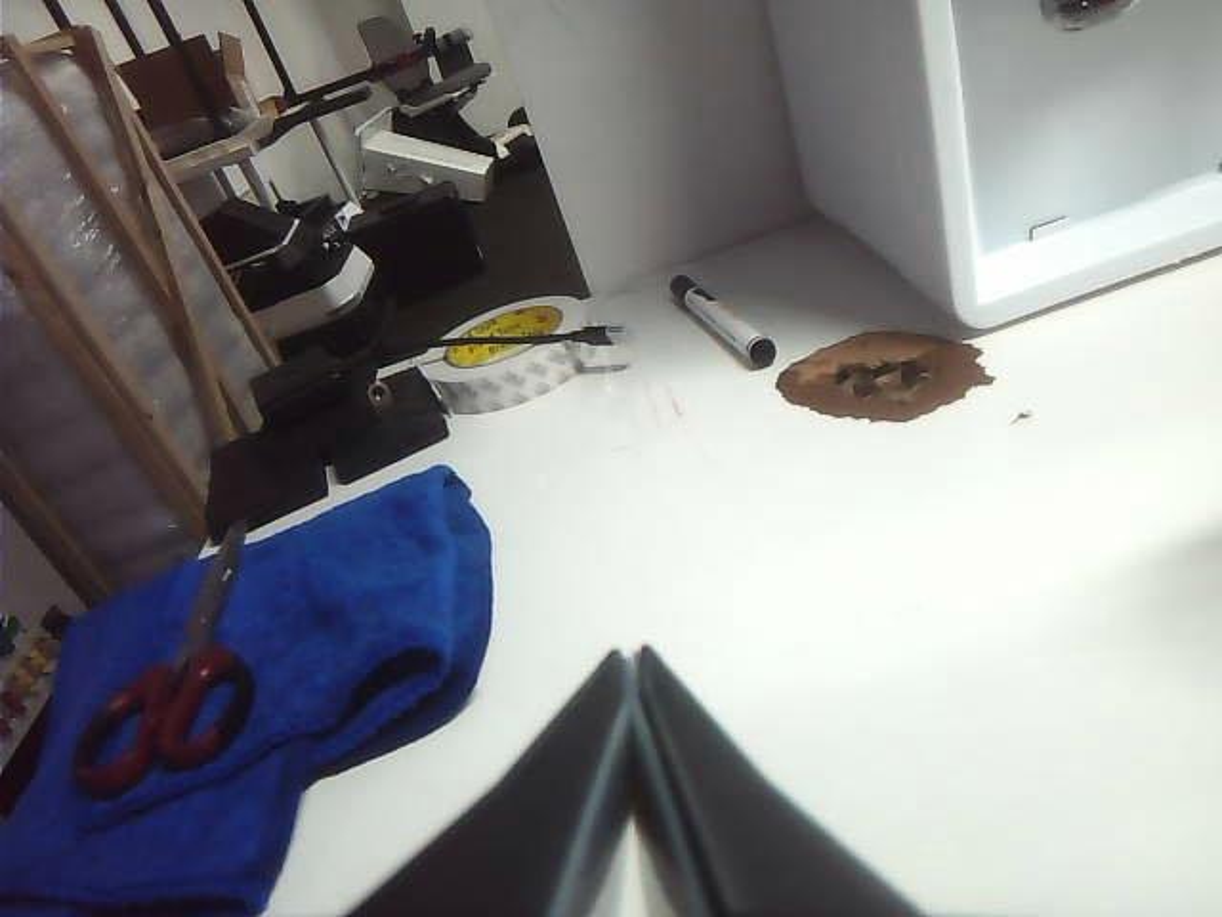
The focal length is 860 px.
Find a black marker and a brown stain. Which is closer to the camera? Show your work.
Black marker: at (757, 348), depth ≈ 48.1 cm
Brown stain: at (898, 377), depth ≈ 42.8 cm
Comparison: 42.8 < 48.1
Closer to the camera: brown stain
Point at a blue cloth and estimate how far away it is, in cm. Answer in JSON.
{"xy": [358, 612], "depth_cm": 35.5}
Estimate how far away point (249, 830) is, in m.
0.30
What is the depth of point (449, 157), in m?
4.92
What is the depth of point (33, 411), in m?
2.03
